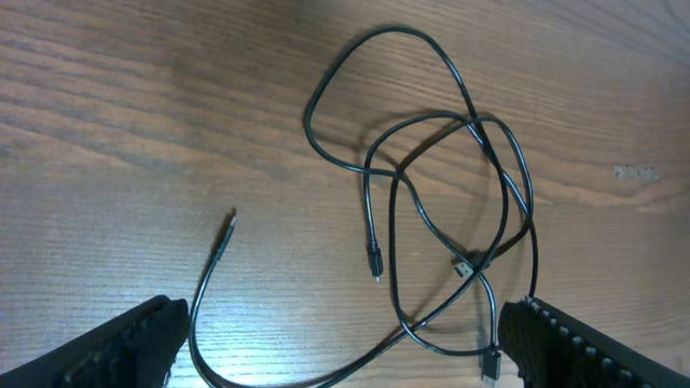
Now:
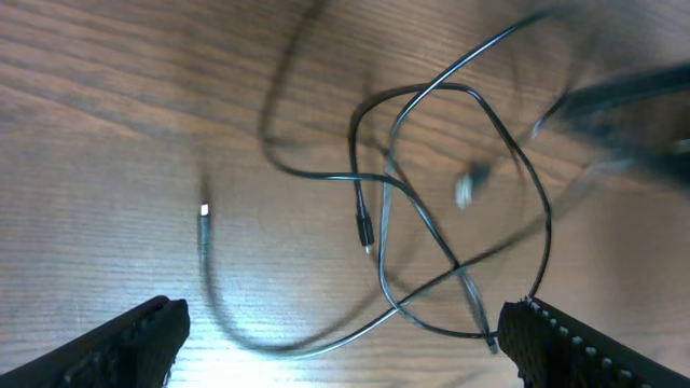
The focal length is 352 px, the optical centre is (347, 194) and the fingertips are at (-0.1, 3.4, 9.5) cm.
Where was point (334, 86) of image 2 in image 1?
[320, 113]
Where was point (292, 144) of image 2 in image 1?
[281, 170]
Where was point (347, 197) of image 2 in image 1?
[337, 220]
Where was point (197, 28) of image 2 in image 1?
[188, 62]
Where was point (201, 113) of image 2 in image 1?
[190, 143]
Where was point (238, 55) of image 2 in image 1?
[228, 87]
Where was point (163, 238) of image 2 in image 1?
[153, 266]
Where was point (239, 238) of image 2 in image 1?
[230, 264]
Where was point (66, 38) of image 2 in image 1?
[59, 74]
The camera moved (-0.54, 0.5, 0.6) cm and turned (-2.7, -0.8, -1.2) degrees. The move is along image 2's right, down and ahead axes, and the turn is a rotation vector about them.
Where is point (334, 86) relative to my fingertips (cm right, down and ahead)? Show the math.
Same point in image 1: (320, 113)
Lens distortion: small
Corrected for the turn = (320, 113) rotated by (2.7, 0.8, 1.2) degrees = (327, 95)
Parallax in y = 95 − 86 = 9 px, too small to triangulate
Estimated depth ≈ 26.1 cm
Right of the camera = (x − centre x) × depth / focal length = (334 − 347) × 26.1 / 352 = -1.0 cm
Down from the camera = (y − centre y) × depth / focal length = (86 − 194) × 26.1 / 352 = -8.0 cm
From the fingertips = (right, down, depth) − fingertips = (-1.0, -8.0, 26.1) − (-0.1, 3.4, 9.5) = (-0.9, -11.4, 16.6) cm
Between the fingers? no
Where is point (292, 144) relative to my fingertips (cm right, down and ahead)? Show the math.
Same point in image 1: (281, 170)
Lens distortion: small
Corrected for the turn = (281, 170) rotated by (2.7, 0.8, 1.2) degrees = (286, 152)
Parallax in y = 152 − 144 = 8 px, too small to triangulate
Estimated depth ≈ 25.3 cm
Right of the camera = (x − centre x) × depth / focal length = (292 − 347) × 25.3 / 352 = -4.0 cm
Down from the camera = (y − centre y) × depth / focal length = (144 − 194) × 25.3 / 352 = -3.6 cm
From the fingertips = (right, down, depth) − fingertips = (-4.0, -3.6, 25.3) − (-0.1, 3.4, 9.5) = (-3.9, -7.0, 15.8) cm
Between the fingers? no
